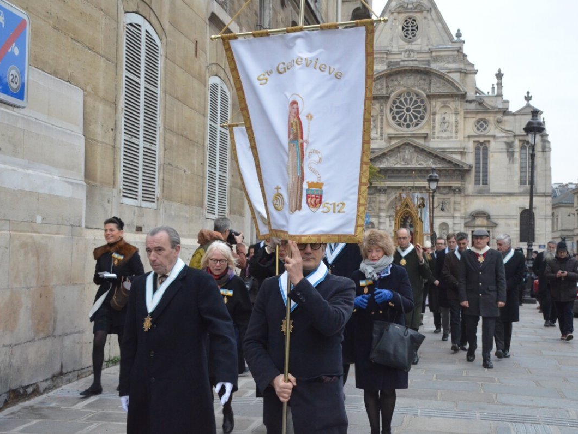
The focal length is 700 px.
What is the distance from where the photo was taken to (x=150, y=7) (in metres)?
10.6

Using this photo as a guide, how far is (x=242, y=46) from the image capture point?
14.6 feet

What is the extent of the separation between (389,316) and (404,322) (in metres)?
0.21

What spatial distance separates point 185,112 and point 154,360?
832 centimetres

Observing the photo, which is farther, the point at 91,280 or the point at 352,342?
the point at 91,280

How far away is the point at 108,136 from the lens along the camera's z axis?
30.8ft

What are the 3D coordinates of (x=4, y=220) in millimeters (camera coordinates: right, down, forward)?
(-2840, 38, 7008)

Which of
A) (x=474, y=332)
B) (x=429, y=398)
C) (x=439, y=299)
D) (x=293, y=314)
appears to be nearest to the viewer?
(x=293, y=314)

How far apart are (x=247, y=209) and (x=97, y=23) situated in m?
7.95

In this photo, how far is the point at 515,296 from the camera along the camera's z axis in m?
11.1

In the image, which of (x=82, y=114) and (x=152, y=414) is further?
(x=82, y=114)

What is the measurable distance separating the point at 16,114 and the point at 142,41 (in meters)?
3.54

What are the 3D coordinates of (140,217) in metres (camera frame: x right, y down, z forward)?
(-2.20, 0.01, 10.41)

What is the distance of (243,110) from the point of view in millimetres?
4474

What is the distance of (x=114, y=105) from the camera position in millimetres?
9536

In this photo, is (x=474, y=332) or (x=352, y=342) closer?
(x=352, y=342)

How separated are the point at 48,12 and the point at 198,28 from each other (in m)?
4.96

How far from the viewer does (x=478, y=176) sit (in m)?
63.2

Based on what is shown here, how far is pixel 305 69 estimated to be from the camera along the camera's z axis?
4.25m

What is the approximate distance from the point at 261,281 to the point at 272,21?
33.8 feet

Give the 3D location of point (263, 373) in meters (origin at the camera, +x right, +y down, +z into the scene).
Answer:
(-0.14, 0.85, 3.83)

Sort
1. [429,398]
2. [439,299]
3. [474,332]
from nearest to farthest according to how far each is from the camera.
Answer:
[429,398]
[474,332]
[439,299]

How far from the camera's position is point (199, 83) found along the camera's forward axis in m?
12.6
